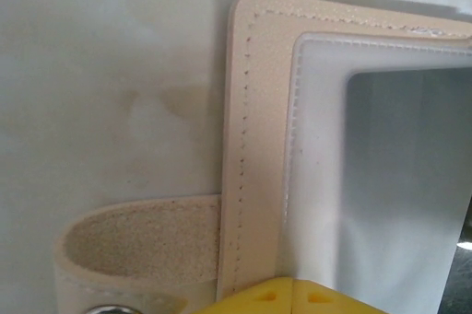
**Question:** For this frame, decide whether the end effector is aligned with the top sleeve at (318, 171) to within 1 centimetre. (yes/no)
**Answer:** no

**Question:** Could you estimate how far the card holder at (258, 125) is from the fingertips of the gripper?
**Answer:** Measured at the fingertips, my distance to the card holder at (258, 125) is 47 millimetres.

